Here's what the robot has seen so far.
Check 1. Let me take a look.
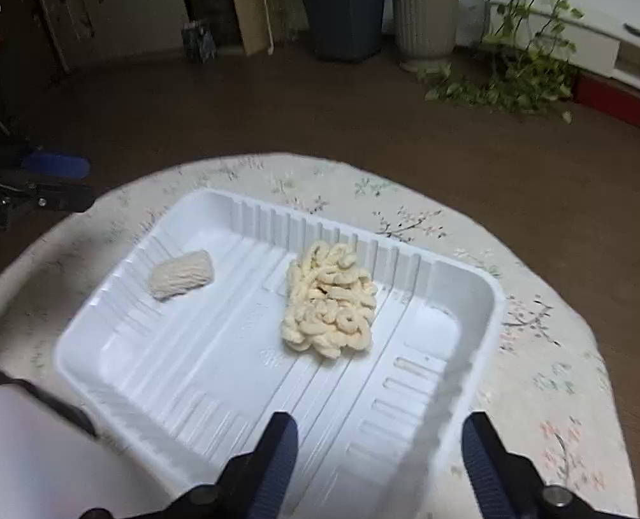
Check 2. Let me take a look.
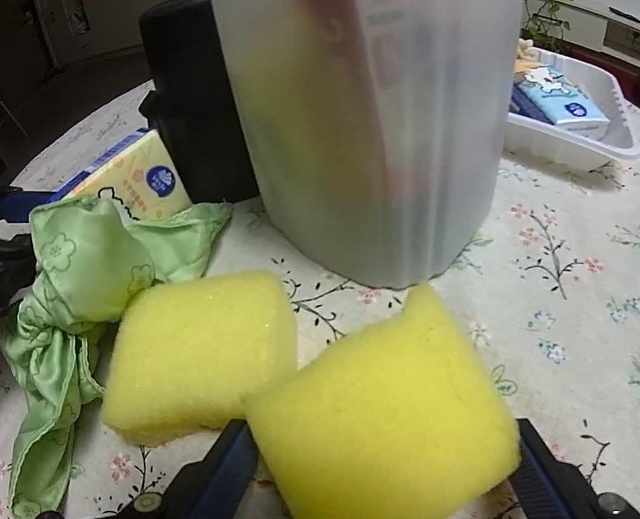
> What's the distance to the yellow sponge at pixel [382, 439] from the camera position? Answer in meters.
0.088 metres
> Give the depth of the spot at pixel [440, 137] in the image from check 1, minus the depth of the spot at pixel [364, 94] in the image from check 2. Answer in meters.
1.102 metres
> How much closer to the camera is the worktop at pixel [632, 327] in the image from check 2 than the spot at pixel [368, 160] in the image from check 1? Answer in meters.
1.050 metres
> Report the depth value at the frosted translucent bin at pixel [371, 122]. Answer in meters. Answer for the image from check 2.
0.110 metres
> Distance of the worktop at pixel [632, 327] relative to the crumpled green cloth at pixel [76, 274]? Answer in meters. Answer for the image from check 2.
0.216 metres
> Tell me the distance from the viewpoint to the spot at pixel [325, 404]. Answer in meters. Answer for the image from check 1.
0.218 metres
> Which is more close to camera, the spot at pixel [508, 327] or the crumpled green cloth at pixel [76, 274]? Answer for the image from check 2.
the crumpled green cloth at pixel [76, 274]
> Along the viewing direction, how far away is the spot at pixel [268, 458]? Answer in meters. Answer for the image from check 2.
0.094 metres
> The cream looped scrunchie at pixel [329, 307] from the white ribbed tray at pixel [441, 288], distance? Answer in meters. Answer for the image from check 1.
0.077 metres
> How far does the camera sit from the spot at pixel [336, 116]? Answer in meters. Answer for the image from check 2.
0.115 metres
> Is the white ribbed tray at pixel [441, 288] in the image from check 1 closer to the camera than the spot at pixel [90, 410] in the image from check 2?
nope
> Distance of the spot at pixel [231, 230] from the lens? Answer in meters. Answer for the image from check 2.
0.197 metres
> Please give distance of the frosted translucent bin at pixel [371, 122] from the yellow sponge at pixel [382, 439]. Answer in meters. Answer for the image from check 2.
0.088 metres
